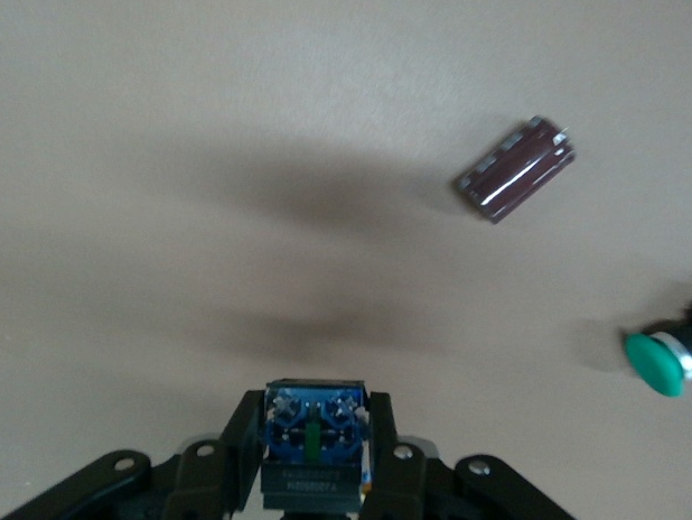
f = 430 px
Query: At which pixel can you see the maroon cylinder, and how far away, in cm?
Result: (515,172), 21.2 centimetres
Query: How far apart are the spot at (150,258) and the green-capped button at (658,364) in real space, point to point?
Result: 29.5 centimetres
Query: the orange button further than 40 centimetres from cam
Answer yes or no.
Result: no orange button in this image
